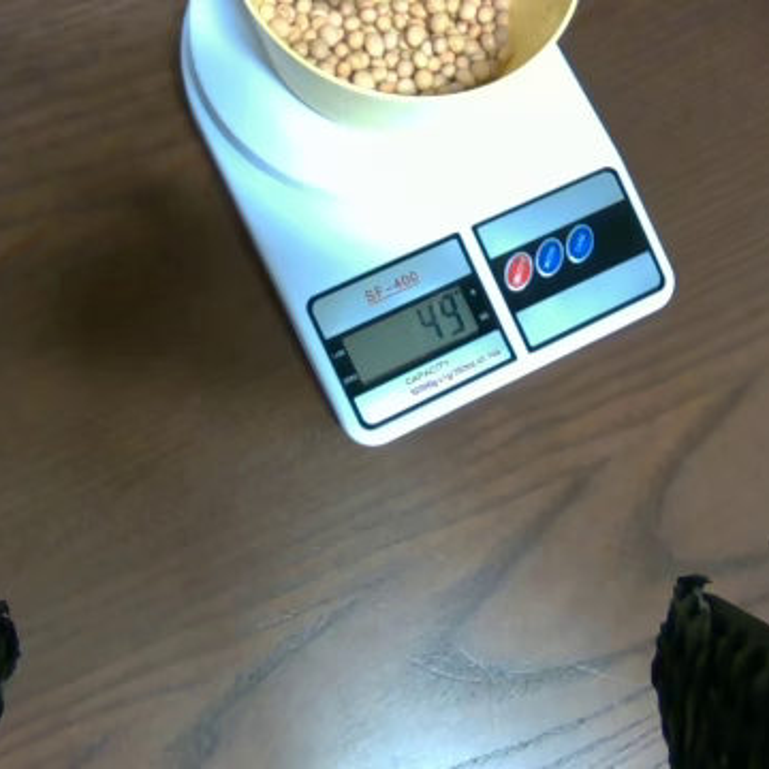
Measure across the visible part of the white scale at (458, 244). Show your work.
True size ≈ 15.0 cm
Edges: (253, 238), (578, 84)
Size in pixels = √((578 - 253)² + (238 - 84)²) = 360 px
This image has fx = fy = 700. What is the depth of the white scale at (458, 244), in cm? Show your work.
Depth = focal length × true size / size in pixels = 700 × 15.0 / 360 = 29.2 cm
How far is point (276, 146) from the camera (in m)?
0.260
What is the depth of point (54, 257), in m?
0.281
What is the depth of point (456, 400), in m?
0.270
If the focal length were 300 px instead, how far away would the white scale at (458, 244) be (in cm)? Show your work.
Depth = focal length × true size / size in pixels = 300 × 15.0 / 360 = 12.5 cm
